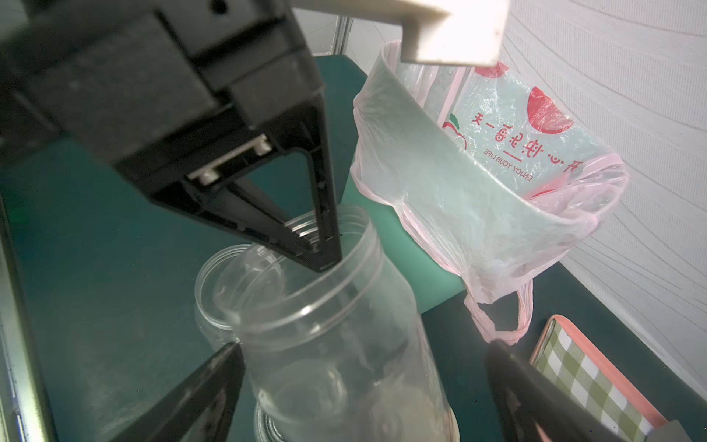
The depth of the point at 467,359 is 36.3 cm.
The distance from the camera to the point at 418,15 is 7.5 cm.
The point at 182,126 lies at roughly 6.0 cm from the camera.
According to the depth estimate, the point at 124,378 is 23.8 cm from the camera.
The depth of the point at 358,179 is 21.6 cm.
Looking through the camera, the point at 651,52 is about 37.5 cm away.
